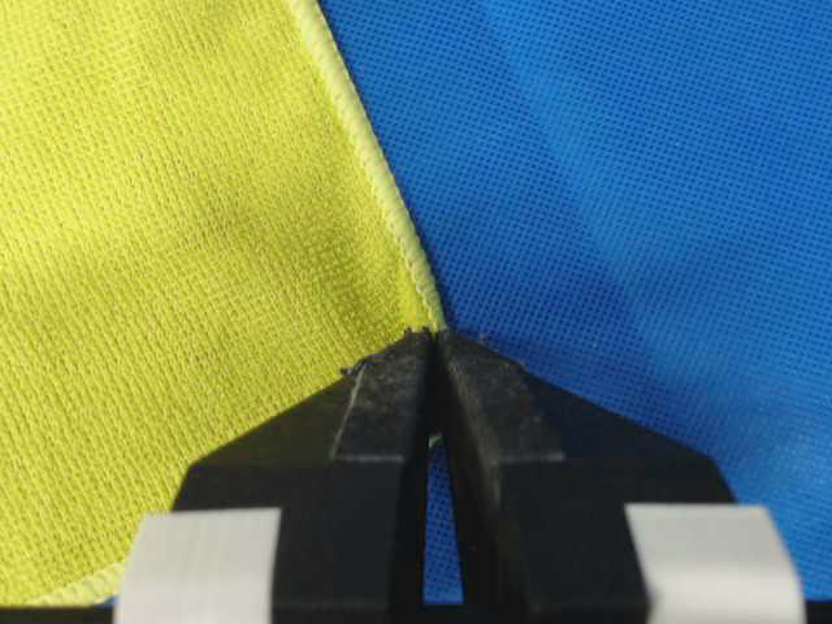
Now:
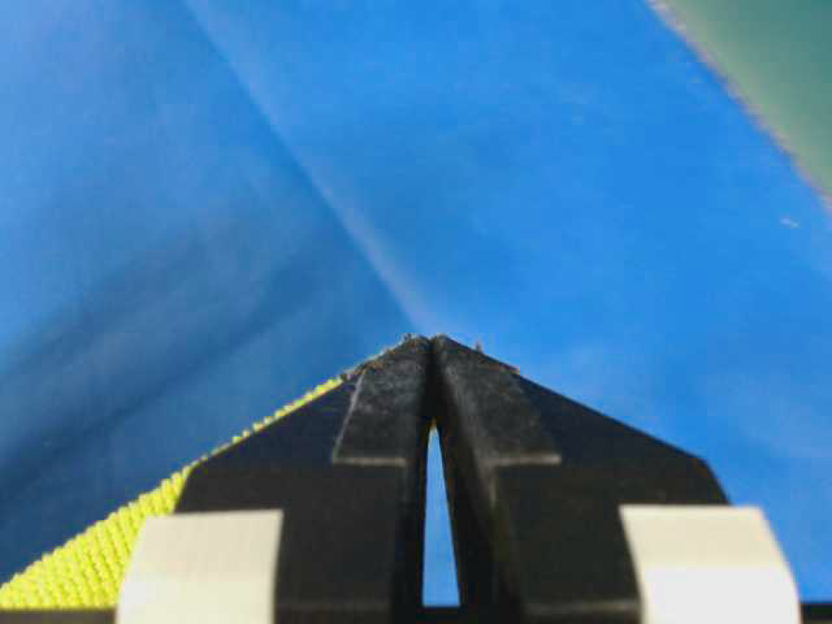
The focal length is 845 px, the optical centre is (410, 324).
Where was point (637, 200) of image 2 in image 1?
out of view
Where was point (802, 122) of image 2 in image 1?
out of view
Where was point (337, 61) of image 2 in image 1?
out of view
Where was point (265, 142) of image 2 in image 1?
out of view
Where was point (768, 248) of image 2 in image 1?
out of view
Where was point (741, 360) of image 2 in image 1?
out of view
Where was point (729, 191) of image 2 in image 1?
out of view
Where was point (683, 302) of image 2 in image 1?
out of view
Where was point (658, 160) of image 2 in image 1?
out of view
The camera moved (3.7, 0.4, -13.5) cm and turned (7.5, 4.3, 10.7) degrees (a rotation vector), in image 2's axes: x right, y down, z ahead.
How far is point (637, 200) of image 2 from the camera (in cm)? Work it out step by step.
In image 1: out of view, so can't triangulate
Estimated depth ≈ 33.9 cm
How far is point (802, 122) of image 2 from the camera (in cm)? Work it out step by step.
In image 1: out of view, so can't triangulate
Estimated depth ≈ 35.0 cm
